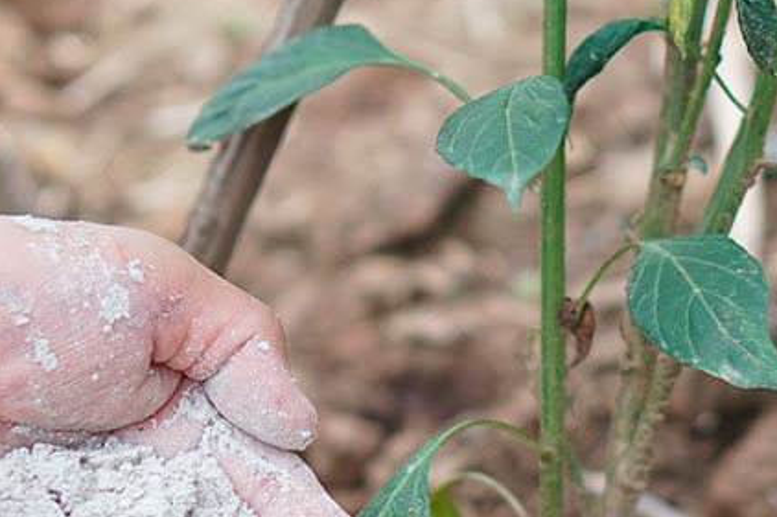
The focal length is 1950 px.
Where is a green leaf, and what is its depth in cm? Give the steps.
Location: (289, 80)
Edges: (188, 127), (378, 39)
Size in pixels = √((378 − 188)² + (127 − 39)²) = 209 px
True size ≈ 4.7 cm
Depth = focal length × true size / size in pixels = 1950 × 4.7 / 209 = 43.9 cm
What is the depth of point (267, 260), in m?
0.765
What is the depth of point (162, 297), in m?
0.444
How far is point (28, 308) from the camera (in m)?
0.439
